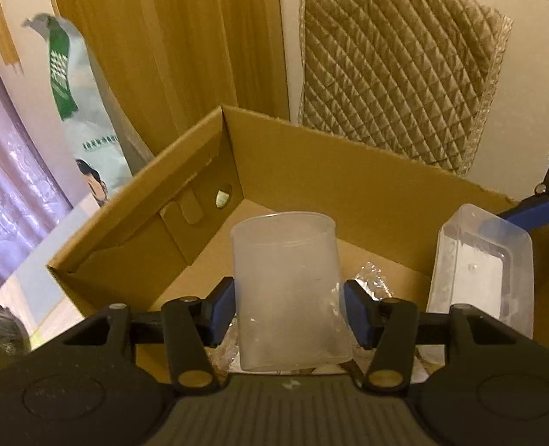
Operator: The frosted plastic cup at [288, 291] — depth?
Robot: That's 141 millimetres.
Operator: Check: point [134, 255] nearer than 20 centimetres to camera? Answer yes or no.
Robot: No
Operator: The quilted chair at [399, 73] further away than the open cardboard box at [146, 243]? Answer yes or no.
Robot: Yes
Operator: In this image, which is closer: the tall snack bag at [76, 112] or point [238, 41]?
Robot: Pretty sure it's the tall snack bag at [76, 112].
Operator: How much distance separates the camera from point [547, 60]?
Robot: The camera is 383 millimetres from point [547, 60].
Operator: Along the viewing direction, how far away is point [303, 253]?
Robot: The camera is 148 millimetres from point [303, 253].
